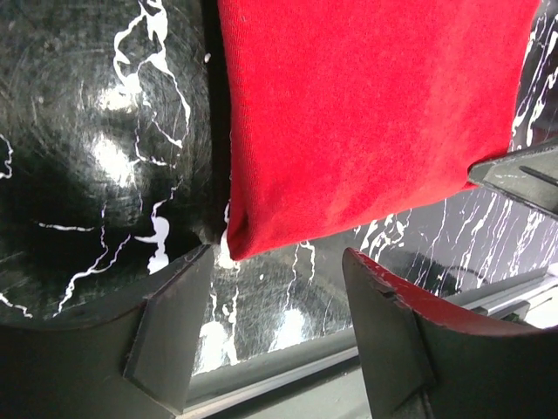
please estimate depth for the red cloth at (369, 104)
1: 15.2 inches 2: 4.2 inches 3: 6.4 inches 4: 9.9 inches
3

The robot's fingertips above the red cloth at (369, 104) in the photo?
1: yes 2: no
2

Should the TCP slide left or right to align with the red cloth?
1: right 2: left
1

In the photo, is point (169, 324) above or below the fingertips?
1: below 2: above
1

